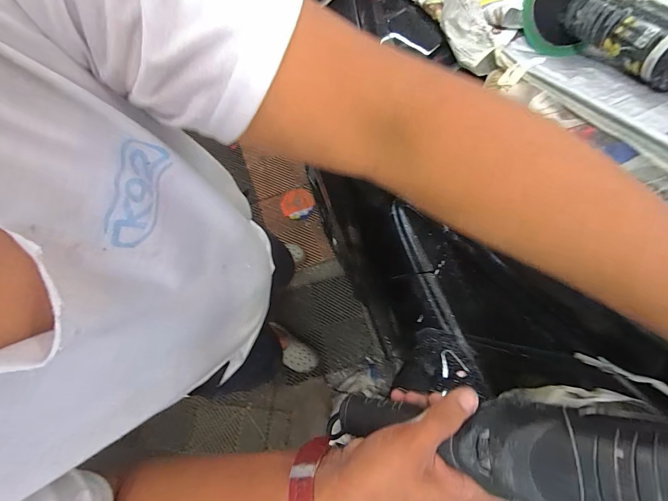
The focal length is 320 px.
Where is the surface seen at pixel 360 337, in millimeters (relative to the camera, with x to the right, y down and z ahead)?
(122, 394, 1464)

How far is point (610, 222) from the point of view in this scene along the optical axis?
15.3 centimetres

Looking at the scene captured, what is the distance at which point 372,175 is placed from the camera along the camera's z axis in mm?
218

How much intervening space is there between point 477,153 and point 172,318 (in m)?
0.297

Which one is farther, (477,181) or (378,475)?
(378,475)

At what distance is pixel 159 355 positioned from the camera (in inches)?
12.19

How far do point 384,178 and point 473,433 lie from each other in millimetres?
206

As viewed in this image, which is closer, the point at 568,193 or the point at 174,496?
the point at 568,193

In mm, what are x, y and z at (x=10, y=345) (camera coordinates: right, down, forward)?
(-177, 51, 182)

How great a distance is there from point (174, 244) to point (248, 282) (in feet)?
0.600

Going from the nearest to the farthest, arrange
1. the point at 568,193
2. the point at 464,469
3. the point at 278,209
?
the point at 568,193 < the point at 464,469 < the point at 278,209

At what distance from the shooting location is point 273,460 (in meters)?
0.298

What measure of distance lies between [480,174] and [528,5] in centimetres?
66.6

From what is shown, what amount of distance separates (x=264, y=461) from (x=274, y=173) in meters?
1.464

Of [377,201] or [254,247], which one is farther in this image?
[377,201]

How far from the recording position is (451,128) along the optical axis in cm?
16.7

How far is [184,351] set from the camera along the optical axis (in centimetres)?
34.1

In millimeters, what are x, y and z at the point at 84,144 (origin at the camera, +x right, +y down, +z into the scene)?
(-143, -61, 186)

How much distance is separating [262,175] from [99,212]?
1474 mm

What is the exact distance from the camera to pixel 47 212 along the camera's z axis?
18.2 cm

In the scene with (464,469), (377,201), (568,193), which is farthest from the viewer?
(377,201)

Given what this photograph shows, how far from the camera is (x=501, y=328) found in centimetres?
45.9

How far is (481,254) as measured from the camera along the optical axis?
44.2 cm
